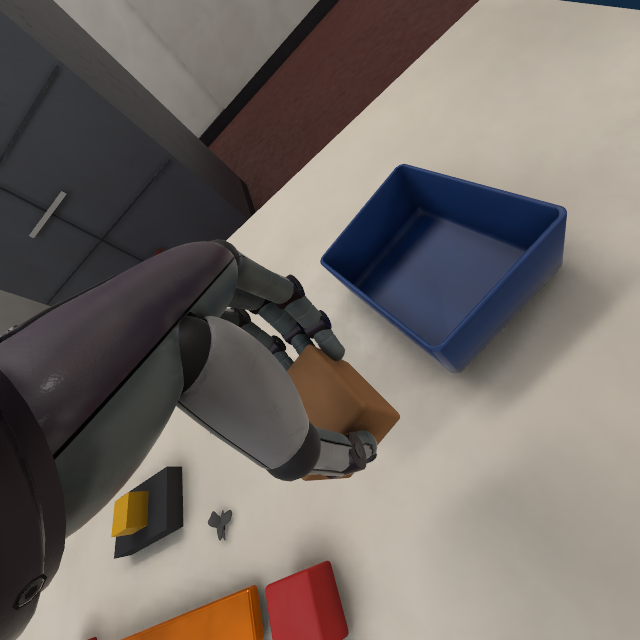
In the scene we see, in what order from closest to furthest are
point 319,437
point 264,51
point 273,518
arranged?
point 319,437, point 273,518, point 264,51

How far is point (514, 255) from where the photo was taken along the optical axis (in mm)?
327

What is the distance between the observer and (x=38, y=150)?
1417mm

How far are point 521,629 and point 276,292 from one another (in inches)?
12.39

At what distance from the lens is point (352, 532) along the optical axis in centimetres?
32.0

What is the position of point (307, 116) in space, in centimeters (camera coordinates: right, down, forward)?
(-9.9, -161.9, 235.8)

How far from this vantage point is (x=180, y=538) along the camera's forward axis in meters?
0.455

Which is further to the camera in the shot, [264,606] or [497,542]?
[264,606]

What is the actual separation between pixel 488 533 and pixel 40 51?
79.72 inches

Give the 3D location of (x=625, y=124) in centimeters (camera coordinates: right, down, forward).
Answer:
(32.8, -21.0, 31.8)

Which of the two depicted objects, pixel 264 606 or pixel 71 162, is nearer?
pixel 264 606

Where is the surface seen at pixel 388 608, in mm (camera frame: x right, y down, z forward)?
(64, 270, 277)

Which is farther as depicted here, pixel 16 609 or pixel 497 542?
pixel 497 542

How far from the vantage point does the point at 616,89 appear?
1.105 ft

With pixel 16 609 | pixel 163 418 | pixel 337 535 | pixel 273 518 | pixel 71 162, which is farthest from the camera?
pixel 71 162

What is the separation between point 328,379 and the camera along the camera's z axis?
0.171m

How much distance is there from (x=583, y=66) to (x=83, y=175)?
200.3 cm

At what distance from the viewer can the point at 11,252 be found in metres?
1.716

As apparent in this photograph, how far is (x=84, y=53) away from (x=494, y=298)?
2.199 meters

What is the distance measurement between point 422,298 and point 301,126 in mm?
2505

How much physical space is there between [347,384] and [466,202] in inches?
10.92

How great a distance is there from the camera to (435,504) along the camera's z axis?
287mm

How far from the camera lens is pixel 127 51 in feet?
9.005
